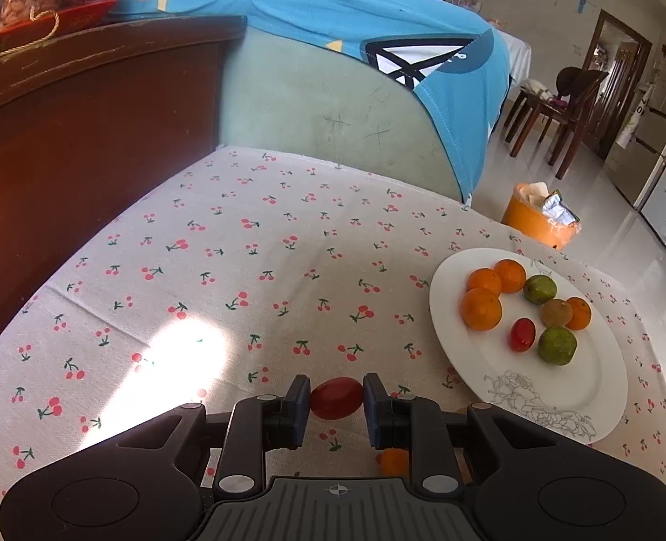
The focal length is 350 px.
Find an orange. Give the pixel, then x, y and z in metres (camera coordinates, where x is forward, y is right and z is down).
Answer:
(394, 461), at (0.144, 0.029, 0.089)

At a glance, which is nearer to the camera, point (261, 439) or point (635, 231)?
point (261, 439)

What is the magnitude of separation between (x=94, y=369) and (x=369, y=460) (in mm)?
169

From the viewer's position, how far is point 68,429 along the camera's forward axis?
13.6cm

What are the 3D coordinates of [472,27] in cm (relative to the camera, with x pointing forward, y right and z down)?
(26.8, 13.8, -25.0)

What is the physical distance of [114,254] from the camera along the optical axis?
0.769ft

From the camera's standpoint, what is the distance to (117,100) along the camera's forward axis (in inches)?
8.88

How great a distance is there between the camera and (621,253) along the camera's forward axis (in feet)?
4.327

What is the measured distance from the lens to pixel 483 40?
27.2 cm

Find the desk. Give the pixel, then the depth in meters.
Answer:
(245, 280), 0.247 meters

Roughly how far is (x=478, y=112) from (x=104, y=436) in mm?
418

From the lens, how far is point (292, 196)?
34.7 cm

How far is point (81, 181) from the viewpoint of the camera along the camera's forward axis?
8.77 inches

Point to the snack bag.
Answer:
[27, 4]

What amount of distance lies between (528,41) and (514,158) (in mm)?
2801

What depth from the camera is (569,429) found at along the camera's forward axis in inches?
7.03

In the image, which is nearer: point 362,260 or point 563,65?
point 362,260

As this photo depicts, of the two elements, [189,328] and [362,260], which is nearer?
[189,328]

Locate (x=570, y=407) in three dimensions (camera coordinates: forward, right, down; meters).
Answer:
(0.201, 0.178, 0.099)

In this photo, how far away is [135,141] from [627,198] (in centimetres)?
344.6
